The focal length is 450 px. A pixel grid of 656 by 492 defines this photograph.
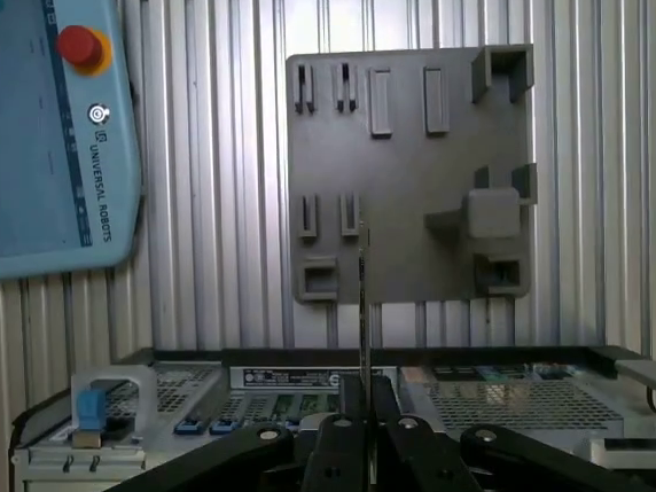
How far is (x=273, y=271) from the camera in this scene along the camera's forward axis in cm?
40.1

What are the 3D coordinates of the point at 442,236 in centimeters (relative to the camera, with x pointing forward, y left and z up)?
(39.0, -9.9, 0.8)

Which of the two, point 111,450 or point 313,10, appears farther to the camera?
point 313,10

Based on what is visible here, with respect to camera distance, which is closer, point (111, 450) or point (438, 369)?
point (111, 450)

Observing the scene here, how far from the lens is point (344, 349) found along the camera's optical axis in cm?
38.8

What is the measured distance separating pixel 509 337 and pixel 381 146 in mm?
204

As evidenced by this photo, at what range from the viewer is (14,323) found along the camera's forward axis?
406mm

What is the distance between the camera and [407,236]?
15.39 inches

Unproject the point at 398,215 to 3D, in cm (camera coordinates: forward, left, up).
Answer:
(39.1, -6.1, 2.7)

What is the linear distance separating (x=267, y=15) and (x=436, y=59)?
6.05 inches

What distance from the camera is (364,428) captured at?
0.351 feet

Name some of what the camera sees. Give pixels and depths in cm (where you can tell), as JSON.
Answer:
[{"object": "blue teach pendant", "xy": [32, 120], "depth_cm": 37.3}, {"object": "ram", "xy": [364, 314]}, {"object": "fixture plate", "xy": [413, 141], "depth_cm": 38.9}]

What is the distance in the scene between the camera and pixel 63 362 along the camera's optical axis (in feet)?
1.327

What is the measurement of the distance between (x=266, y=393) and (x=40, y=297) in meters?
0.225

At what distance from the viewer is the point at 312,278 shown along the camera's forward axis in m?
0.374

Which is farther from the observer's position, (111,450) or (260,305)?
(260,305)

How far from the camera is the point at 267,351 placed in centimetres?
38.9

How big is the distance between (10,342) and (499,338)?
440 millimetres
